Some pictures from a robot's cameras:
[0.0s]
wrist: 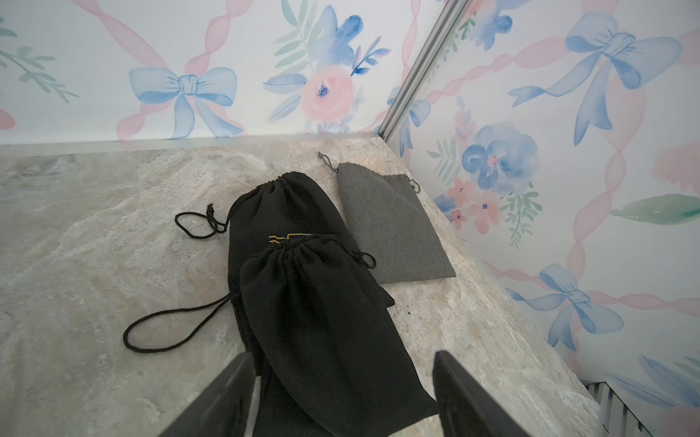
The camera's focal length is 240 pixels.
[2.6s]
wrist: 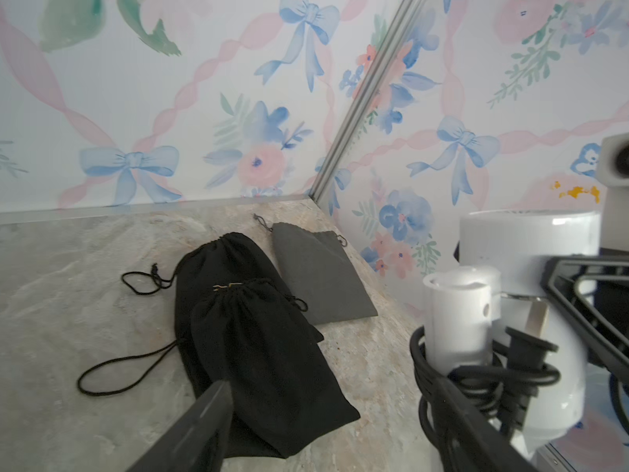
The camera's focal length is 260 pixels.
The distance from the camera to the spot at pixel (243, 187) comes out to 681 millimeters.
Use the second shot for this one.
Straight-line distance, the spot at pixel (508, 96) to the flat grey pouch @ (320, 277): 522 millimeters.
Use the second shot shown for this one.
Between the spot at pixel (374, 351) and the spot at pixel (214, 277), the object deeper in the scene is the spot at pixel (374, 351).
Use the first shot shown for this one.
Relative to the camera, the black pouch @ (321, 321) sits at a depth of 216 millimeters.
